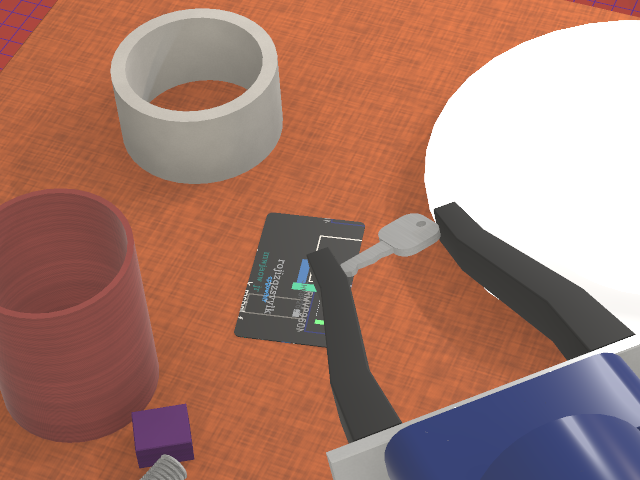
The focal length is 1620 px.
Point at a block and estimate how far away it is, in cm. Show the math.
Position in the image: (162, 434)
Edge pixels: (134, 440), (190, 431)
Apparent size = sqrt((190 - 134)**2 + (440 - 431)**2) = 57 px
Actual size ~ 2.7 cm
Distance = focal length * actual size / apparent size = 1620 * 2.7 / 57 = 76.7 cm
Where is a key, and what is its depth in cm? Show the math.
Position in the image: (397, 241)
Edge pixels: (342, 268), (434, 222)
Apparent size = sqrt((434 - 342)**2 + (268 - 222)**2) = 103 px
Actual size ~ 4.2 cm
Distance = focal length * actual size / apparent size = 1620 * 4.2 / 103 = 66.1 cm
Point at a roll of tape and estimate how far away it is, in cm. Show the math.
Position in the image: (192, 59)
Edge pixels: (184, 10), (213, 181)
Apparent size = sqrt((213 - 184)**2 + (181 - 10)**2) = 173 px
Actual size ~ 10.2 cm
Distance = focal length * actual size / apparent size = 1620 * 10.2 / 173 = 95.5 cm
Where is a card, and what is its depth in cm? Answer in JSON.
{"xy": [288, 280], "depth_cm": 84.6}
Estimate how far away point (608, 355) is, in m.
0.530
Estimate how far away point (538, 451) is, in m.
0.473
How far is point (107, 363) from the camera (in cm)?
75.1
